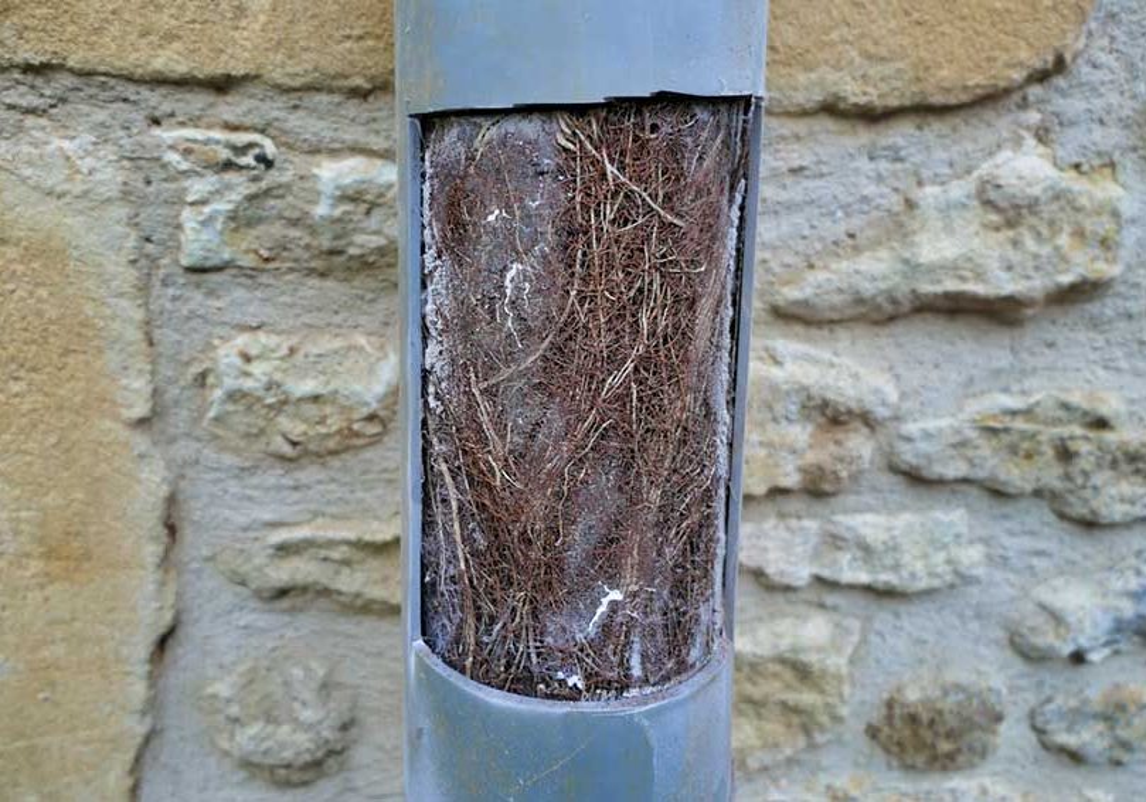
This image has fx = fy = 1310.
[INFO] depth of the weathered stone at column 973, row 247: 0.470 metres.
[INFO] depth of point column 979, row 347: 0.486 metres.
[INFO] depth of point column 507, row 135: 0.342 metres.
[INFO] depth of point column 980, row 367: 0.488 metres.
[INFO] depth of point column 553, row 227: 0.343 metres.
[INFO] point-to-point distance point column 980, row 367–the weathered stone at column 973, row 247: 0.047 metres.
[INFO] distance from point column 507, row 135 to point column 979, row 347: 0.227 metres.
